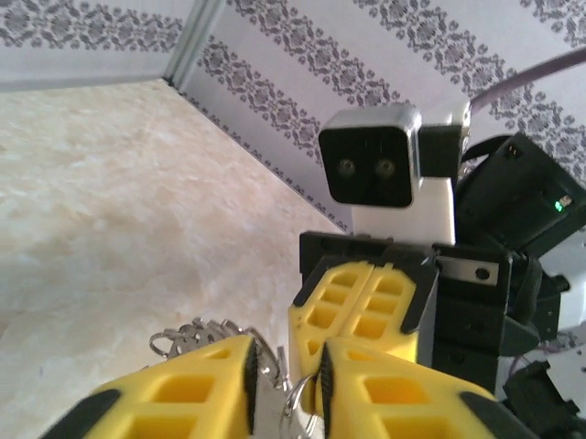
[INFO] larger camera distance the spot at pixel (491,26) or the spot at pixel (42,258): The spot at pixel (491,26).
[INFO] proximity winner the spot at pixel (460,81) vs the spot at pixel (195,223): The spot at pixel (195,223).
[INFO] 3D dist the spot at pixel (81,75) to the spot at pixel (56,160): 236 millimetres.
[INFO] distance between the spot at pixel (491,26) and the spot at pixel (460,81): 88 millimetres.
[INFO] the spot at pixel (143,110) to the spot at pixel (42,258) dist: 338 millimetres.
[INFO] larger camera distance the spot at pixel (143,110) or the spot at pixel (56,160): The spot at pixel (143,110).
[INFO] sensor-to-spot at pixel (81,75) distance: 565 millimetres.
